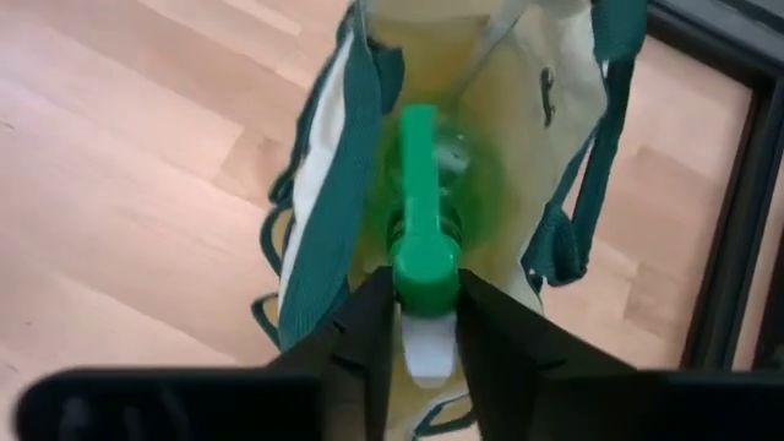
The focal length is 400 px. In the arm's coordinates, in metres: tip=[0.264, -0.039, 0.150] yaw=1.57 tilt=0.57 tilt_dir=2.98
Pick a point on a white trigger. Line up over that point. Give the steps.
White trigger: at (428, 355)
Spot straight below the gripper: (427, 286)
Offset right in the picture ≈ -0.001 m
Offset up in the picture ≈ -0.018 m
Picture right, in the arm's axes = (cos(yaw), sin(yaw)) = (cos(1.57), sin(1.57)) = (0.001, 1.000)
Picture up, in the arm's axes = (-sin(yaw), cos(yaw)) = (-1.000, 0.001)
Move = offset right × picture right + offset up × picture up = -0.001 × (0.001, 1.000) + (-0.018) × (-1.000, 0.001) = (0.018, -0.001) m
Target = tip + move = (0.264, -0.039) + (0.018, -0.001) = (0.282, -0.040) m
Distance to move = √(0.018² + (-0.001)²) = 0.018 m
Already lined up (within 0.02 m)? 0.018 < 0.02, so yes
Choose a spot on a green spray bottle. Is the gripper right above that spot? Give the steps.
Green spray bottle: at (456, 184)
Spot straight below the gripper: (427, 286)
Offset right in the picture ≈ 0.016 m
Offset up in the picture ≈ 0.036 m
Picture right, in the arm's axes = (cos(yaw), sin(yaw)) = (cos(1.57), sin(1.57)) = (0.001, 1.000)
Picture up, in the arm's axes = (-sin(yaw), cos(yaw)) = (-1.000, 0.001)
Move = offset right × picture right + offset up × picture up = 0.016 × (0.001, 1.000) + 0.036 × (-1.000, 0.001) = (-0.036, 0.016) m
Target = tip + move = (0.264, -0.039) + (-0.036, 0.016) = (0.228, -0.023) m
Distance to move = √((-0.036)² + 0.016²) = 0.039 m
Lined up (within 0.02 m)? 0.039 ≥ 0.02, so no
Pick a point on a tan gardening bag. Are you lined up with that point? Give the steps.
Tan gardening bag: at (321, 210)
Spot straight below the gripper: (427, 286)
Offset right in the picture ≈ -0.030 m
Offset up in the picture ≈ 0.022 m
Picture right, in the arm's axes = (cos(yaw), sin(yaw)) = (cos(1.57), sin(1.57)) = (0.001, 1.000)
Picture up, in the arm's axes = (-sin(yaw), cos(yaw)) = (-1.000, 0.001)
Move = offset right × picture right + offset up × picture up = -0.030 × (0.001, 1.000) + 0.022 × (-1.000, 0.001) = (-0.022, -0.030) m
Target = tip + move = (0.264, -0.039) + (-0.022, -0.030) = (0.242, -0.069) m
Distance to move = √((-0.022)² + (-0.030)²) = 0.037 m
Lined up (within 0.02 m)? 0.037 ≥ 0.02, so no
